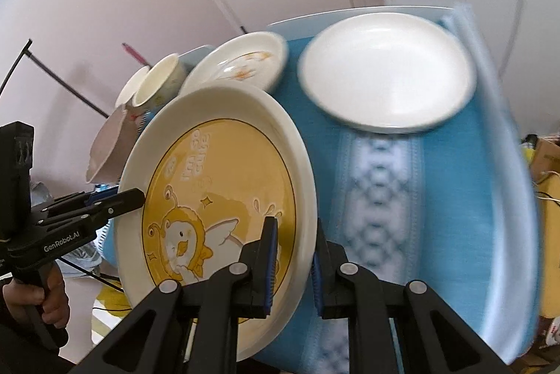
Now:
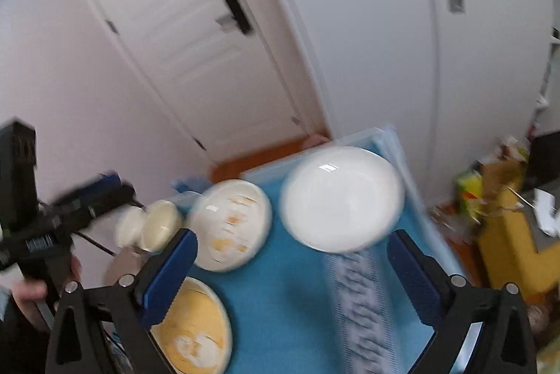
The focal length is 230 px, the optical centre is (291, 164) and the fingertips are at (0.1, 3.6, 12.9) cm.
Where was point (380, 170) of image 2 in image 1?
[446, 49]
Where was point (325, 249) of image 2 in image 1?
[347, 118]
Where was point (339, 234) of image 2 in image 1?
[371, 108]
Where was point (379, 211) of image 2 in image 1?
[435, 96]
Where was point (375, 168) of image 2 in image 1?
[439, 46]
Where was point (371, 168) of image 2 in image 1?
[433, 44]
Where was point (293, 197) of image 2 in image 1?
[319, 55]
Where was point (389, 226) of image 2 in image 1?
[447, 117]
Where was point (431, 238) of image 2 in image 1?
[506, 149]
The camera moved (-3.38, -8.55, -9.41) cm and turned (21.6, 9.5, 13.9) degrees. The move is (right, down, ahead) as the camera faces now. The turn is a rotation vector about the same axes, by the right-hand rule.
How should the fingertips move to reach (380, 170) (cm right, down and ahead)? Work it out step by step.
In image 1: (446, 49)
Lens distortion: too large to triangulate
Estimated depth ~ 34.0 cm
Right of the camera ~ 14.0 cm
Down from the camera ~ 1.0 cm
Offset = (right, down, depth) - fingertips = (14.0, 1.0, 34.0) - (0.1, 3.6, 12.9) = (13.9, -2.6, 21.1) cm
Between the fingers? no
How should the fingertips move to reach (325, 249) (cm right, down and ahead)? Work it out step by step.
In image 1: (347, 118)
Lens distortion: too large to triangulate
Estimated depth ~ 29.5 cm
Right of the camera ~ 4.6 cm
Down from the camera ~ 11.6 cm
Offset = (right, down, depth) - fingertips = (4.6, 11.6, 29.5) - (0.1, 3.6, 12.9) = (4.5, 8.0, 16.6) cm
Between the fingers? no
